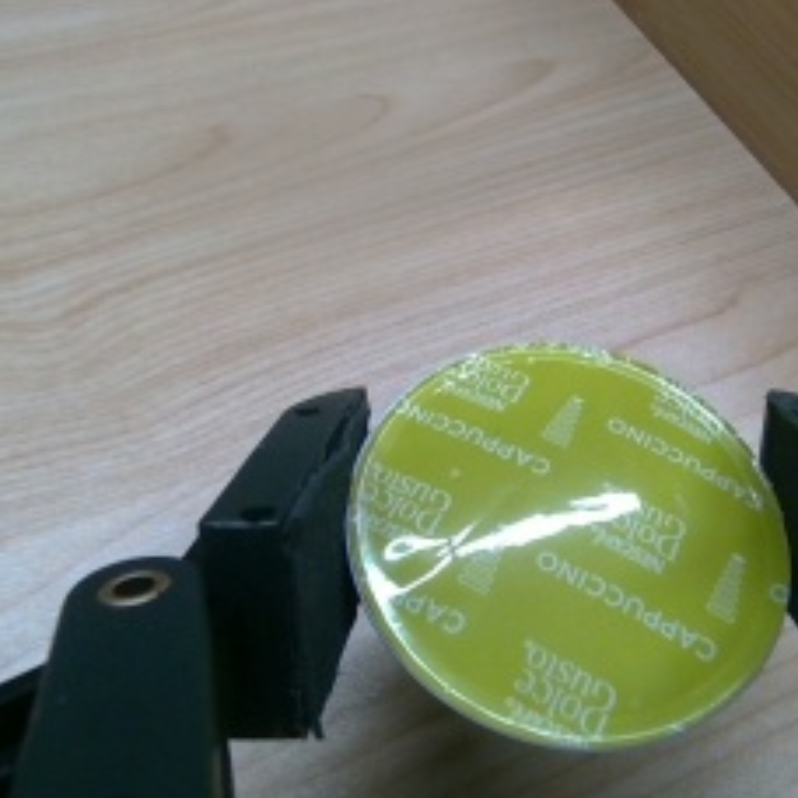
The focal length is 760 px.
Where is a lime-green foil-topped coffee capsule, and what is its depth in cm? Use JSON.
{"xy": [568, 551], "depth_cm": 7.5}
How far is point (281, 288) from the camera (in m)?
0.17
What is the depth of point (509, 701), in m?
0.07
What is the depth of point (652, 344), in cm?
16.6
